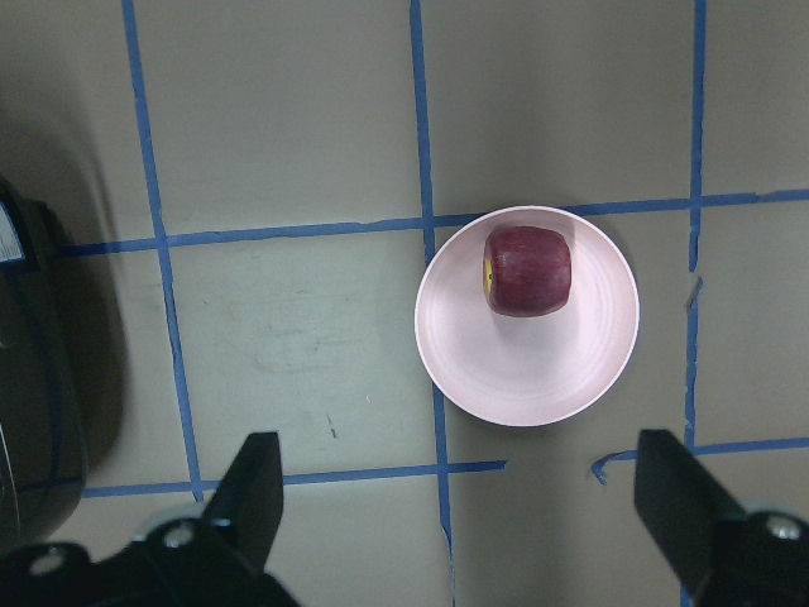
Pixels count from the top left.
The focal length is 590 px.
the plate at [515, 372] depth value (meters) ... 0.55
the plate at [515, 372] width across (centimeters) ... 20
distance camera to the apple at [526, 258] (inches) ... 18
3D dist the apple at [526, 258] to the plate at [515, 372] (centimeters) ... 14
